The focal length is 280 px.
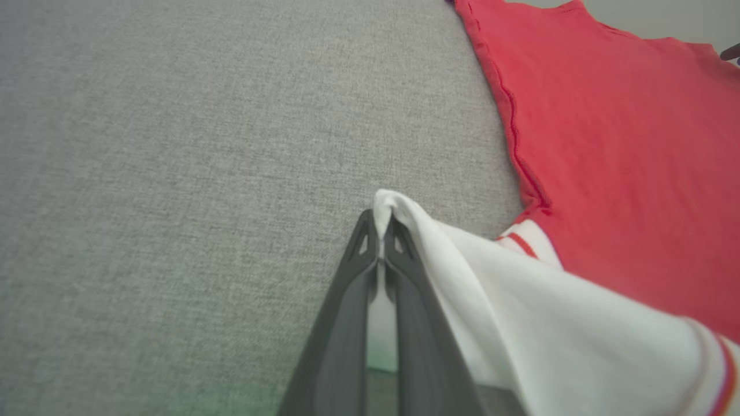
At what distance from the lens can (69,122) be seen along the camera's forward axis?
0.119 meters

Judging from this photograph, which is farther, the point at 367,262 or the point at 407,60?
the point at 407,60

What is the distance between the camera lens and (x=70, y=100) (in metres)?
0.126

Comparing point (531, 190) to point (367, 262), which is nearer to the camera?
point (367, 262)

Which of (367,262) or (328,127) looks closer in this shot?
(367,262)

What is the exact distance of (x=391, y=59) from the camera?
0.174m

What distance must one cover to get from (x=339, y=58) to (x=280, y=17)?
0.060 metres

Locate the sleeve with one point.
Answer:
(498, 289)

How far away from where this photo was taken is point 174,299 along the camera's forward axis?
0.295 ft

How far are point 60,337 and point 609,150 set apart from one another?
249mm

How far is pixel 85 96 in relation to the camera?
12.9cm

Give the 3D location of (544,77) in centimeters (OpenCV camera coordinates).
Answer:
(11.5, -7.9, 18.1)

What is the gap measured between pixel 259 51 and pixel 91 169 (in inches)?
4.05

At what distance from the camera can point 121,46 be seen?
0.152 m

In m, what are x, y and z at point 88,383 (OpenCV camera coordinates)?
(-0.082, 0.054, 0.076)

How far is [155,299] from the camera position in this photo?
0.089m

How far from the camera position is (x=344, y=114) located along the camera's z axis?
0.142m

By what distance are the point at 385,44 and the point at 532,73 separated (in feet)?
0.322
